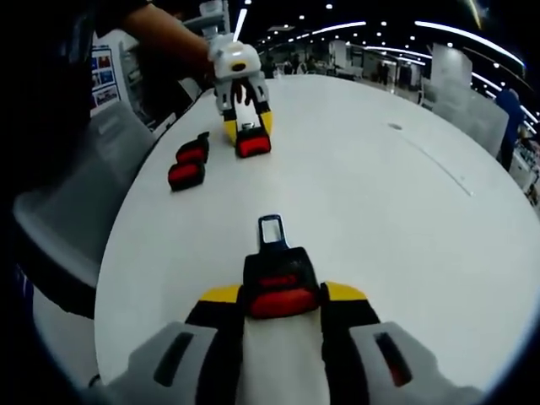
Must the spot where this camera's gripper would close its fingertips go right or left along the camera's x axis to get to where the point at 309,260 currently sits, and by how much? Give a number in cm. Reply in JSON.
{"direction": "right", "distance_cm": 1.9}

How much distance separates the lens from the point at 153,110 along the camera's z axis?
0.874 meters

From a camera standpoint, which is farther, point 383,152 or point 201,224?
point 383,152

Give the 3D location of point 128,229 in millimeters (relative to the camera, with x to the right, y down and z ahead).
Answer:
(-206, 32, 184)

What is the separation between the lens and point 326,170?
226 millimetres

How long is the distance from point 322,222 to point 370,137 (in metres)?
0.244

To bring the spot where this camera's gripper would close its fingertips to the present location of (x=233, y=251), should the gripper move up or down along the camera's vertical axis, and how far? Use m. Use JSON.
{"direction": "up", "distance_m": 0.021}

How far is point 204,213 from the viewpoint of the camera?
0.628ft

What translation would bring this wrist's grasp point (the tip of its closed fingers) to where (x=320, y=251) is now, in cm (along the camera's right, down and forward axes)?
(3.4, -2.3, 2.1)

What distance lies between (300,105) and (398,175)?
37.4 centimetres

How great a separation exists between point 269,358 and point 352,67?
20.995ft

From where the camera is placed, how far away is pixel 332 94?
593 millimetres

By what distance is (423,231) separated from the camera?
143mm

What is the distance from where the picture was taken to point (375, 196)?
185 millimetres

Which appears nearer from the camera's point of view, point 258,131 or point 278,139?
point 258,131

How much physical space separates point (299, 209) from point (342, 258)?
0.223 feet

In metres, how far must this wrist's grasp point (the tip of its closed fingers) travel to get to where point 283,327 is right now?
0.031

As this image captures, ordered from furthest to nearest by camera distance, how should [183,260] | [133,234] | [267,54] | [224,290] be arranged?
[267,54] → [133,234] → [183,260] → [224,290]

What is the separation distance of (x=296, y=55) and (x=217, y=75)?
622.0 centimetres

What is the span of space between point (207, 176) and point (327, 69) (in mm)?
5999

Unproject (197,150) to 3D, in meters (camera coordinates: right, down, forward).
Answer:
(-0.121, -0.086, 0.244)

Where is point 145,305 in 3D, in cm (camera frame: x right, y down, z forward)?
(-12.4, 9.3, 11.6)

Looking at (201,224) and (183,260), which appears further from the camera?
(201,224)

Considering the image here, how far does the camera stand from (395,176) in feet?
0.680

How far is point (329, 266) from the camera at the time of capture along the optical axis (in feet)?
0.448

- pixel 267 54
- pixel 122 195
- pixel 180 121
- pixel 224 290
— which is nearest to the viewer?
pixel 224 290

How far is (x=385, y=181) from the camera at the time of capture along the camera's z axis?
0.662 feet
